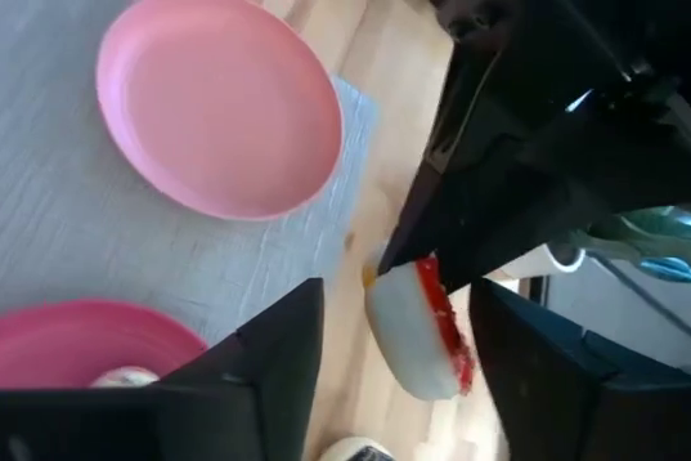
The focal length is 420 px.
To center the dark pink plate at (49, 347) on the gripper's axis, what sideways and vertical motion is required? Move the gripper 207 millimeters left and 100 millimeters down.
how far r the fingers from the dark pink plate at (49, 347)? roughly 258 millimeters
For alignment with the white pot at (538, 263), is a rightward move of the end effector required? yes
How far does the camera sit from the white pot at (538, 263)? It's about 492 millimeters away.
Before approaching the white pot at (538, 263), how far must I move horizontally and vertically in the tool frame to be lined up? Aligning the claw with the white pot at (538, 263) in the end effector's frame takes 191 millimeters right and 151 millimeters down.
